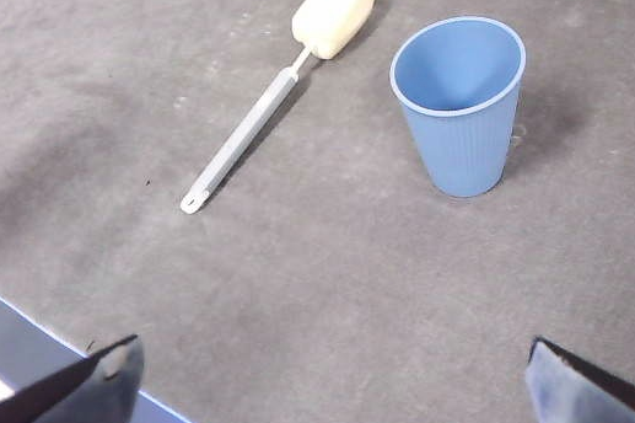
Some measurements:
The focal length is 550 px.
end effector tip to the blue ribbed cup distance (mm):
305
